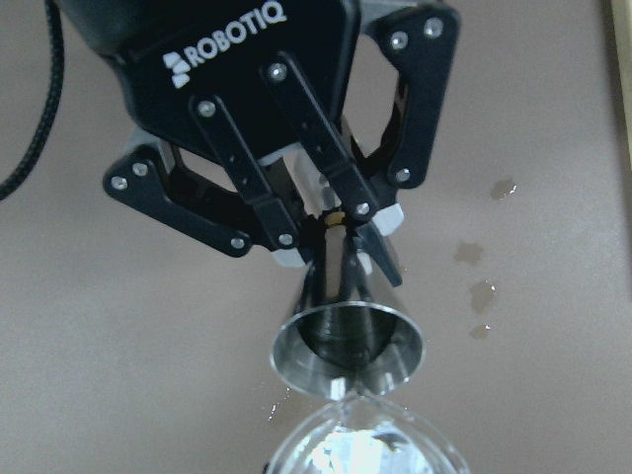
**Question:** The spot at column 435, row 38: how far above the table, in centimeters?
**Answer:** 19.8

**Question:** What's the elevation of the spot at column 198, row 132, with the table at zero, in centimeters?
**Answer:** 19.0

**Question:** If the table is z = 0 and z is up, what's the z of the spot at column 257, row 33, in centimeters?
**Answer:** 20.2

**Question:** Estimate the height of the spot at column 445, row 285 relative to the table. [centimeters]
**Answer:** 0.0

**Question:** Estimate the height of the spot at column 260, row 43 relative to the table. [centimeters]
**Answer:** 20.0

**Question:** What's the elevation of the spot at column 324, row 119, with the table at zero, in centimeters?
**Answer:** 19.3

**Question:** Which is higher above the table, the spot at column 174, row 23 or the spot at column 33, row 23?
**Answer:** spot at column 174, row 23

